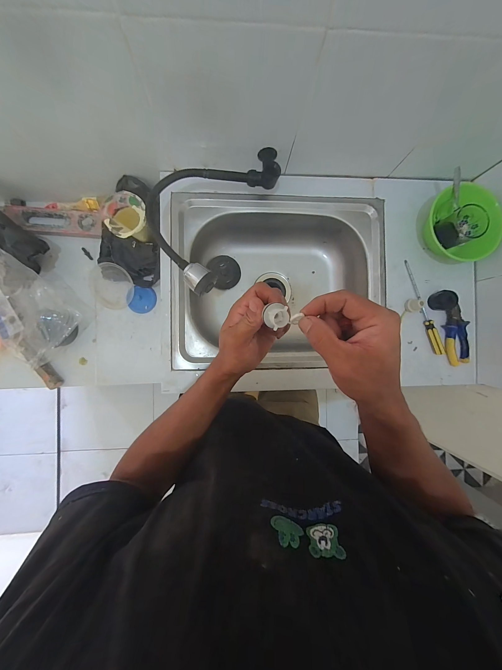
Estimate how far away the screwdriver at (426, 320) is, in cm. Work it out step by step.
Edge pixels: (404, 259), (441, 355)
True size parallel to the image plane: about 24.0 cm
Size in pixels = sqrt((441 - 404)^2 + (355 - 259)^2) = 103 px
Focal length: about 240 px
Distance = focal length * true size / size in pixels = 240 * 24.0 / 103 = 55.9 cm
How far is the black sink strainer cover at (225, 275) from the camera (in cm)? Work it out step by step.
Edge pixels: (218, 255), (230, 289)
True size parallel to the image plane: about 9.8 cm
Size in pixels = sqrt((230 - 218)^2 + (289 - 255)^2) = 36 px
Distance = focal length * true size / size in pixels = 240 * 9.8 / 36 = 65.3 cm
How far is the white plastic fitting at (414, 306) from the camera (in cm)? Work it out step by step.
Edge pixels: (404, 305), (423, 305)
True size parallel to the image plane: about 4.4 cm
Size in pixels = 423 - 404 = 19 px
Distance = focal length * true size / size in pixels = 240 * 4.4 / 19 = 55.6 cm
